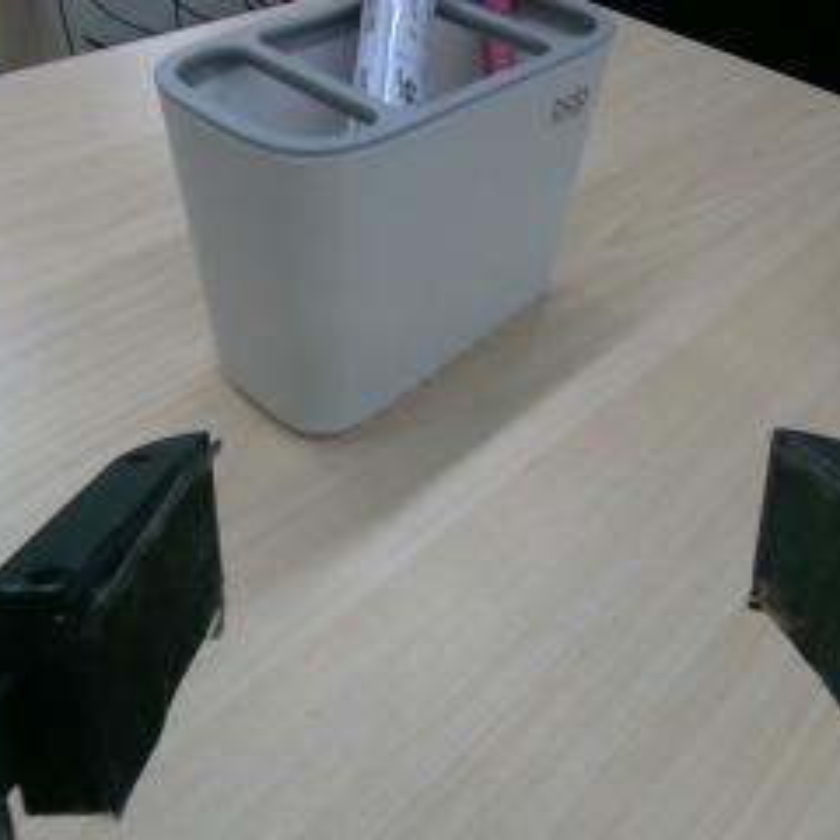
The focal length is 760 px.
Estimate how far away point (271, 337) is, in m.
0.240
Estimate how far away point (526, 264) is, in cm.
29.5
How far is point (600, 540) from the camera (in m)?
0.248
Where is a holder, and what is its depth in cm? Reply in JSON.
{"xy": [390, 211], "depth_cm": 21.2}
